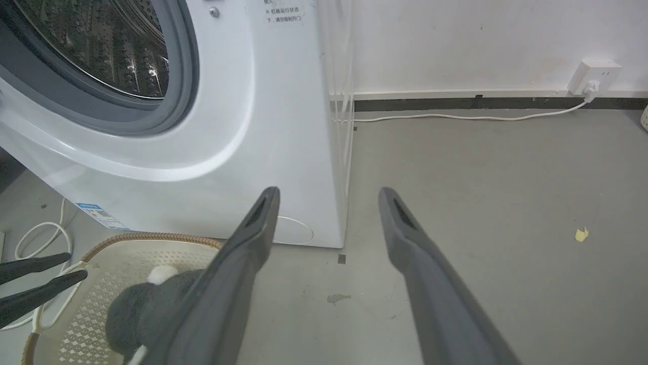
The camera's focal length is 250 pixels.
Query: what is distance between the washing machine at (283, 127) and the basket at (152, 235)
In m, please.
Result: Roughly 0.337 m.
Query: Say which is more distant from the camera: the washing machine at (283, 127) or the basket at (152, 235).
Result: The basket.
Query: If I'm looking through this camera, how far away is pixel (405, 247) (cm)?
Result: Pixel (405, 247) sits about 8.2 cm away.
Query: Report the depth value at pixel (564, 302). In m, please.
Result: Roughly 0.422 m from the viewpoint.
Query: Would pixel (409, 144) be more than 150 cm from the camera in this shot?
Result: No
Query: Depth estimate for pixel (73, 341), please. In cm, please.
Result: That's 38.3 cm.
